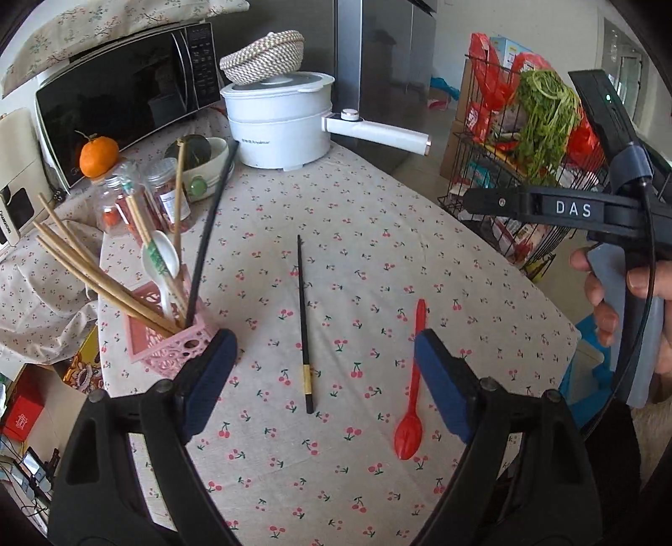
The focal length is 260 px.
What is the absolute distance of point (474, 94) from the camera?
41.1 centimetres

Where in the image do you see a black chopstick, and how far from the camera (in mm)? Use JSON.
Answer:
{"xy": [303, 324], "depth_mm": 286}

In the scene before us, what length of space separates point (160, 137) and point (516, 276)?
806 millimetres

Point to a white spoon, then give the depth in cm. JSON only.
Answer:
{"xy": [169, 251], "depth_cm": 19.2}

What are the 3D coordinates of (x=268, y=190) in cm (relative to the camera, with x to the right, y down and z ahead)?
(-10.5, -13.7, 46.3)

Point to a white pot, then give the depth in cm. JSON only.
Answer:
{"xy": [282, 122], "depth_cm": 41.3}

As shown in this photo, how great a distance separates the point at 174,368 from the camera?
0.636 feet

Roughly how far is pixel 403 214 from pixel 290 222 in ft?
0.621

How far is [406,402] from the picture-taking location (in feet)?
0.734

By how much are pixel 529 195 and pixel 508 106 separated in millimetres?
395

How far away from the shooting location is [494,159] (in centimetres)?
39.1

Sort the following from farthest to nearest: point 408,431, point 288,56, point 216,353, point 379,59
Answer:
point 379,59 → point 288,56 → point 408,431 → point 216,353

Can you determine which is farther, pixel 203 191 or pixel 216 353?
pixel 203 191

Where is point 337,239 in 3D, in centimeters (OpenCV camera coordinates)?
(1.8, -3.6, 38.0)

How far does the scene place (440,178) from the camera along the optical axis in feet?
3.576

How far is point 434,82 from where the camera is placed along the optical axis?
71.78 inches

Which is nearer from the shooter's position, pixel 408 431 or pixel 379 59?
pixel 408 431

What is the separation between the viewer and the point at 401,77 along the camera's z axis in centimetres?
70.5

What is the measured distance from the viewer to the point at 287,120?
1.359 feet

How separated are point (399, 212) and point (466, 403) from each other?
387mm

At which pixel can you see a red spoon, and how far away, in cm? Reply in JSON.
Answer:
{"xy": [414, 387], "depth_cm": 23.3}

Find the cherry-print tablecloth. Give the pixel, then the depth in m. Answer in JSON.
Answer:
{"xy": [378, 235], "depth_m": 0.384}

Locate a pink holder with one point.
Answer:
[158, 339]
